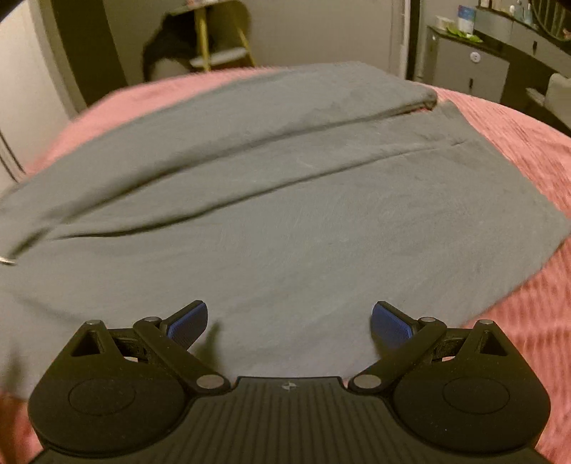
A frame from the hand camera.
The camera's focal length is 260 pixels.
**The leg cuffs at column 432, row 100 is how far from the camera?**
33.9 centimeters

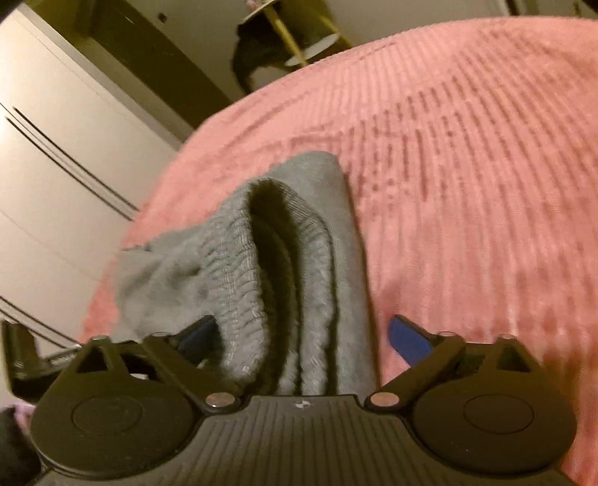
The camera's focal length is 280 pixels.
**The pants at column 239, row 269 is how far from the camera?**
12.2 centimeters

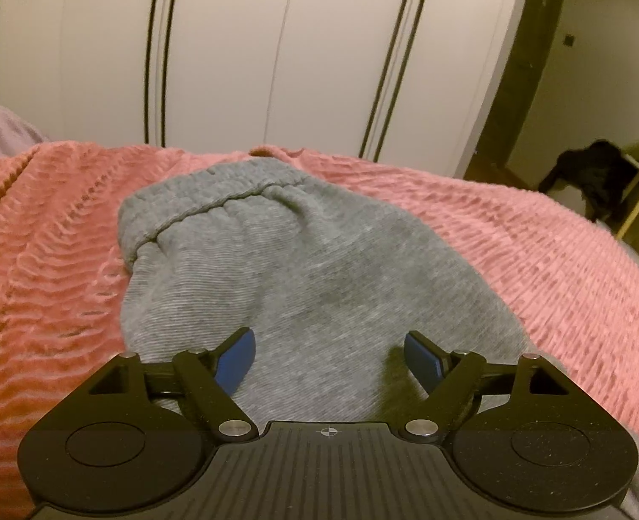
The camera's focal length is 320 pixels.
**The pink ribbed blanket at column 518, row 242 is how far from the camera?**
33.0 centimeters

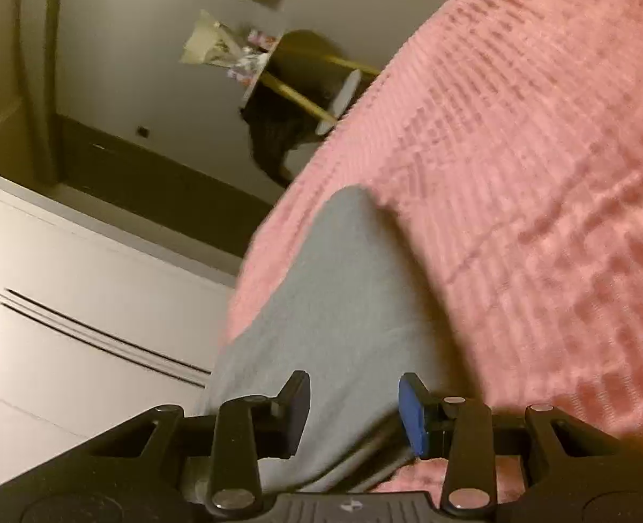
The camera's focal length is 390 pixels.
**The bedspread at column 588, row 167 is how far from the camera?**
17.5 centimeters

